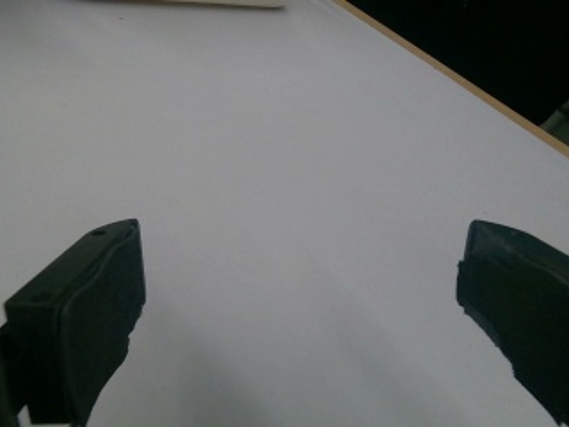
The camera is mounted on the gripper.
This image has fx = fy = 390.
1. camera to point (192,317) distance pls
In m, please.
0.144 m
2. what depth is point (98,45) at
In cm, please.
24.9 cm
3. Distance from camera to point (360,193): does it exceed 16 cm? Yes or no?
yes
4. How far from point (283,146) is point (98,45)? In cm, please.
14.2 cm
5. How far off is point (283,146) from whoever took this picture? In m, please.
0.236 m
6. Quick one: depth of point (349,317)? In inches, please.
6.6 in
